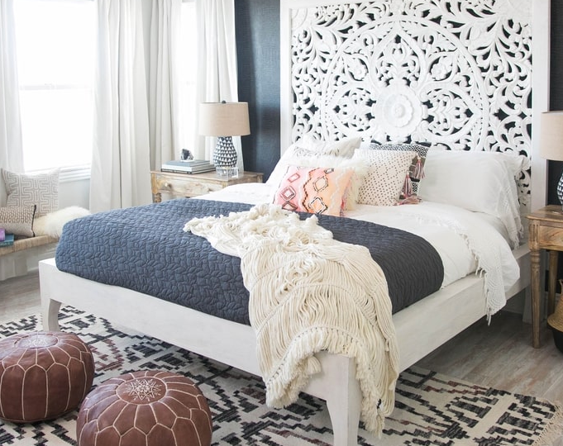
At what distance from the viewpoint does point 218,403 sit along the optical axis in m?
3.04

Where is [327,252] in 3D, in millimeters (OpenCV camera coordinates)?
(186, 118, 2793)

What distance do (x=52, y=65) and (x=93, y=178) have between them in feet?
3.11

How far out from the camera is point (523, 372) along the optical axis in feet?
11.1

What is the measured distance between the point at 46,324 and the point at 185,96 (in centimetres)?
265

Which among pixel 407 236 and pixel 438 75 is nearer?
pixel 407 236

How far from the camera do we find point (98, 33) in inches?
209

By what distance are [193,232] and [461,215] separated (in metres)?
1.45

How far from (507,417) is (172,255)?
5.17ft

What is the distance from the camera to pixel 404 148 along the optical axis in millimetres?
4184

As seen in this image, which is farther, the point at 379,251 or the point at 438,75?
the point at 438,75

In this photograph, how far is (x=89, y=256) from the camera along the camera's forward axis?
11.1 ft

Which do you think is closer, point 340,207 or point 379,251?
point 379,251

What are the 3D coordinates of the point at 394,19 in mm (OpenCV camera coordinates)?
(734, -1322, 4420)

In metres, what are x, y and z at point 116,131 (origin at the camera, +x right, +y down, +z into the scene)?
(-1.35, -0.74, 5.50)

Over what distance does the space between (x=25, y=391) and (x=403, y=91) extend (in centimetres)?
294

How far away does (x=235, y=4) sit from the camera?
5311mm

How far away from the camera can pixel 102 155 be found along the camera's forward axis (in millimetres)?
5487

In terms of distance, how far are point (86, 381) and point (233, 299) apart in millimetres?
745

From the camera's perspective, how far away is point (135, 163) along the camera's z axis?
18.8ft

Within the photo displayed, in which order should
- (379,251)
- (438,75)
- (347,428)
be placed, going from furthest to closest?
(438,75) → (379,251) → (347,428)

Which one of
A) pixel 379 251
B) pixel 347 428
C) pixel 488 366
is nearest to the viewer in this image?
pixel 347 428

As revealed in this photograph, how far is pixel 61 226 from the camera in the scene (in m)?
4.69
